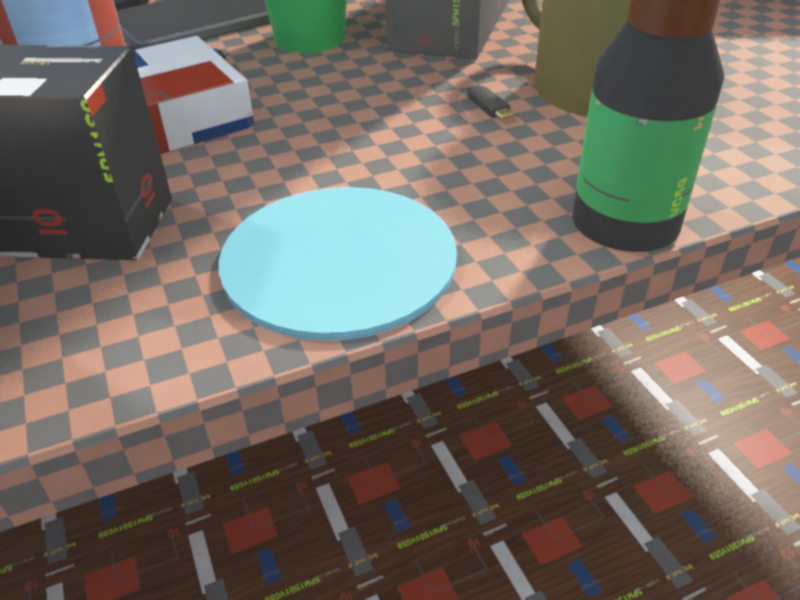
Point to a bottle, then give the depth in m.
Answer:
(648, 125), 0.266 m

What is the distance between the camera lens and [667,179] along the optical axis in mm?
280

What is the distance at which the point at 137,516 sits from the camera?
3.021 feet

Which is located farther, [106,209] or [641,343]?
[641,343]

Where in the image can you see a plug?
[489,102]

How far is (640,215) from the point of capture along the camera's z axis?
0.955ft

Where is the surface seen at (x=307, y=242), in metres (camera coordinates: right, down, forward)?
(-0.039, -0.024, 0.306)

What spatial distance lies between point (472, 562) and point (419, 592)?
2.88 inches

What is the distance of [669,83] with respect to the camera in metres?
0.257

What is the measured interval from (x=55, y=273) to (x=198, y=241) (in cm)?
5.8

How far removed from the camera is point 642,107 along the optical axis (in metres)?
0.263

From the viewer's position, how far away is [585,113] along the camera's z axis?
15.46 inches

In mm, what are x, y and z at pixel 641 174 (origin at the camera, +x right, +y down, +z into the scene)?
(92, -48, 279)

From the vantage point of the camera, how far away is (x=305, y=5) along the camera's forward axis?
1.456 ft

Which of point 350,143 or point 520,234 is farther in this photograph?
point 350,143

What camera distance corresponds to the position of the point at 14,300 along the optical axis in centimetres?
28.7

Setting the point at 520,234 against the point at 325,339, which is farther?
the point at 520,234

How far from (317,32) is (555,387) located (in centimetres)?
73.6

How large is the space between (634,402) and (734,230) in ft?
2.553
